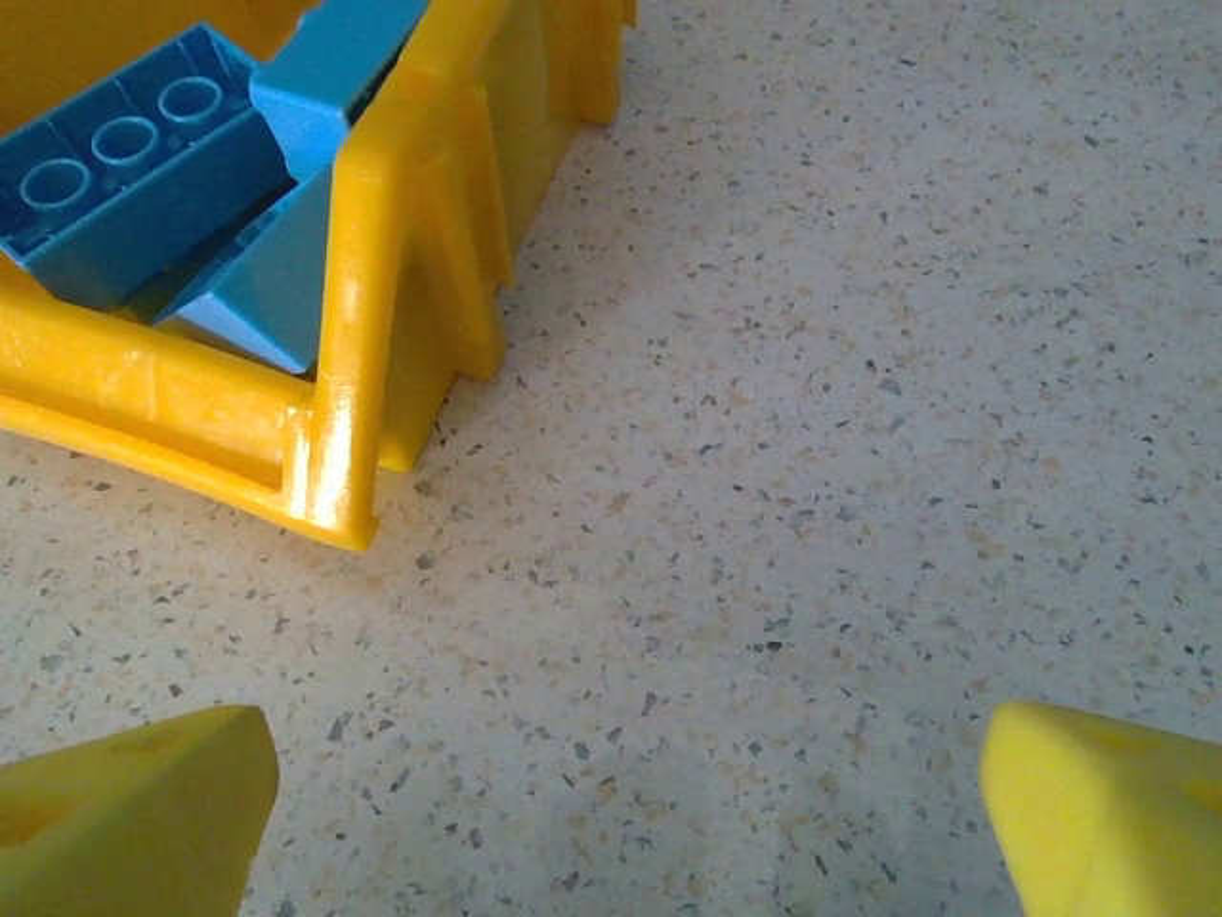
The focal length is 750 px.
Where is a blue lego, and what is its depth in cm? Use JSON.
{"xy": [117, 182], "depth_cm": 15.5}
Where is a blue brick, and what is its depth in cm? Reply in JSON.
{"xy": [256, 297], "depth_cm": 12.1}
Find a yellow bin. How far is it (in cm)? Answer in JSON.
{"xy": [447, 163], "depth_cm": 11.5}
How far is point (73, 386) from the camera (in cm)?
13.6
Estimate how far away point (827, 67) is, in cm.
22.7
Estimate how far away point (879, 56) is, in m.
0.229
